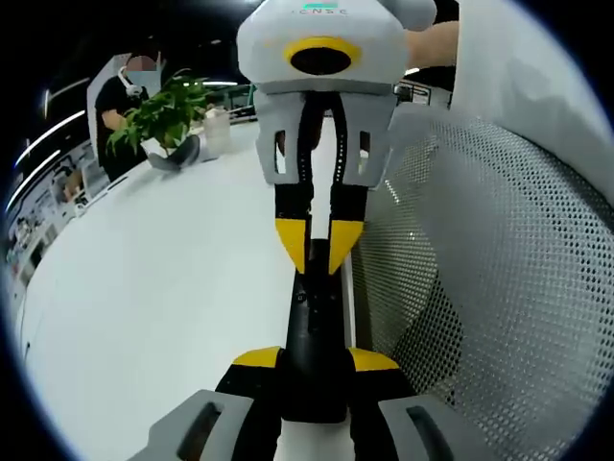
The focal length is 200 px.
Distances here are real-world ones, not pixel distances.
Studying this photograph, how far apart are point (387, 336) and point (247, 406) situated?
0.431 ft

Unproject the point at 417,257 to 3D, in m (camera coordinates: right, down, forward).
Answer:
(0.095, 0.008, 0.175)

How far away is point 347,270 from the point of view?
182 millimetres

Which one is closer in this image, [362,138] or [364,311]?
[362,138]

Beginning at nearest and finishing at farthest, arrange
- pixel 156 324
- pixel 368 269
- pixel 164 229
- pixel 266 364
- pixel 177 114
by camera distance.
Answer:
1. pixel 266 364
2. pixel 156 324
3. pixel 368 269
4. pixel 164 229
5. pixel 177 114

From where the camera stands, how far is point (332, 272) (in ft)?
0.511

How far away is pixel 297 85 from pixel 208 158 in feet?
1.812

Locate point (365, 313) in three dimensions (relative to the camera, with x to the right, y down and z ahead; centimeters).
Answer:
(4.3, 5.8, 17.3)

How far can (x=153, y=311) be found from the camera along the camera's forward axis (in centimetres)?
14.1

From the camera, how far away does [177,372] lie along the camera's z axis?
0.105 metres

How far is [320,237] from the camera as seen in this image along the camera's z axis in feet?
0.717

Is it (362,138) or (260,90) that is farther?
(362,138)

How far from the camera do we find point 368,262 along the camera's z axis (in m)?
0.209

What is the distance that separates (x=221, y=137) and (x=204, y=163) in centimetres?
8.9

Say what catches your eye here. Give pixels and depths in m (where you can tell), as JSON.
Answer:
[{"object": "potted green plant", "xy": [163, 115]}, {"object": "person", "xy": [122, 95]}, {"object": "pale bottle", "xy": [217, 130], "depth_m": 0.450}, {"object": "black remote control", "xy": [314, 331], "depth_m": 0.122}, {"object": "white perforated mesh panel", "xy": [489, 279]}]

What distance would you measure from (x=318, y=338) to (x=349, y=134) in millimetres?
123

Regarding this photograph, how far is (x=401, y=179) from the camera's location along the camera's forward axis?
0.722 ft

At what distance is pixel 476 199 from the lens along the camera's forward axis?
0.422 feet
